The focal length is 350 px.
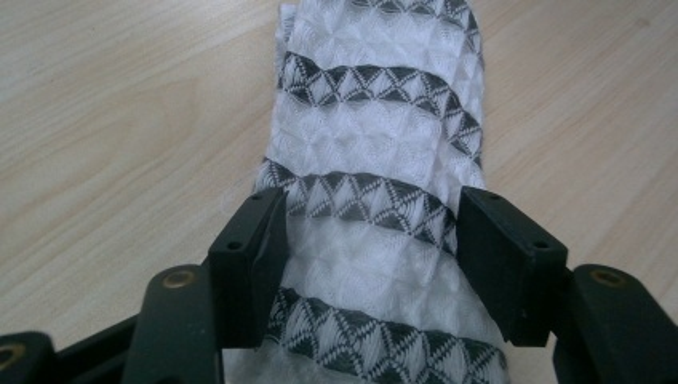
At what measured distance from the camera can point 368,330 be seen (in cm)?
7.9

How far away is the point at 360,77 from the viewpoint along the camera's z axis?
0.323 feet

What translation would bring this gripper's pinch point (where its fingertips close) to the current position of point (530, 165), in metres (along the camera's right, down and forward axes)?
(0.061, -0.017, 0.014)

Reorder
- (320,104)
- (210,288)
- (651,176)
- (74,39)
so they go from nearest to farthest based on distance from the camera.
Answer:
(210,288), (320,104), (651,176), (74,39)

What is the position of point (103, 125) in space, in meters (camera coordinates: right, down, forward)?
(-0.090, -0.025, 0.132)

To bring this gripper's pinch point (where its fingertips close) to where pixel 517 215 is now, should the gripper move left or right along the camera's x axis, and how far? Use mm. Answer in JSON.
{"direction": "right", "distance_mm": 31}

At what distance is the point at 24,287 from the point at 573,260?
0.176 m

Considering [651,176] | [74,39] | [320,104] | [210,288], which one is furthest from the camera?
[74,39]

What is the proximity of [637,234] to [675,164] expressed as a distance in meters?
0.036

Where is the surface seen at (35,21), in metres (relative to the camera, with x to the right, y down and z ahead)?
(-0.133, -0.075, 0.151)

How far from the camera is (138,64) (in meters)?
0.143

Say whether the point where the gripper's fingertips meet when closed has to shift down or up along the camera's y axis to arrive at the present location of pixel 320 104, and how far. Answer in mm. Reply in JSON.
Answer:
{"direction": "up", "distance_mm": 33}

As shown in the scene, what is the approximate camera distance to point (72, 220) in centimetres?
11.7

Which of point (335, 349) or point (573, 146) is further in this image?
point (573, 146)

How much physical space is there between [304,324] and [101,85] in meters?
0.128

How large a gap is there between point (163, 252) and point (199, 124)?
0.050 metres

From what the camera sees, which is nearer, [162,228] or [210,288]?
[210,288]

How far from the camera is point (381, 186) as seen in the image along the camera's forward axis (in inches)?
3.50

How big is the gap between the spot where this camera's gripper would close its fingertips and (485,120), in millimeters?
63

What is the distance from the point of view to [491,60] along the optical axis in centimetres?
14.7

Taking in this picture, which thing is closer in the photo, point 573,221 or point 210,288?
point 210,288

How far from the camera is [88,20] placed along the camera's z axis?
152 mm

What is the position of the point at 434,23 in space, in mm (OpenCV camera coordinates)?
(29, -51, 104)

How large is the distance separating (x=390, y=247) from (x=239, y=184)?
0.063 m

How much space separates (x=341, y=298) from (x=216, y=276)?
2.9 cm

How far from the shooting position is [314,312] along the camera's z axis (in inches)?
3.17

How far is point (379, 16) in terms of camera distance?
0.101 m
